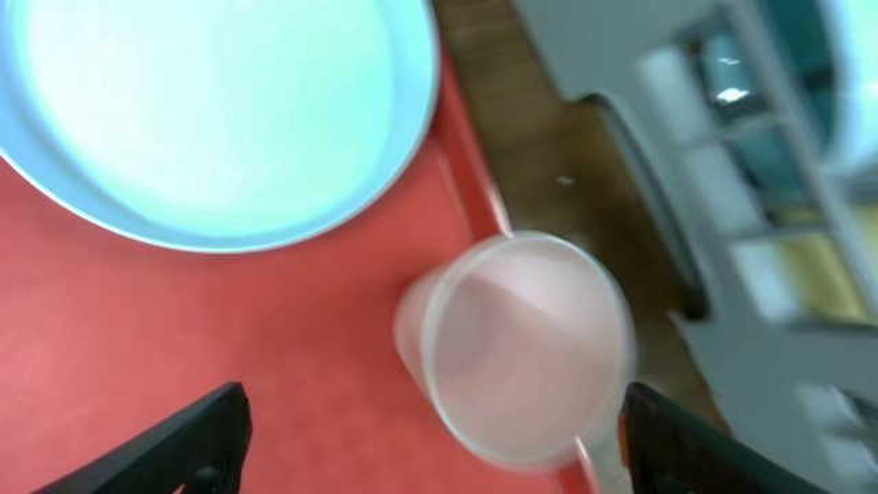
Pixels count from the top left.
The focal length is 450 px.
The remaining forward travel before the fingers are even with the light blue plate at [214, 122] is 0.131 m.
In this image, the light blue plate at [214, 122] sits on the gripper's left.
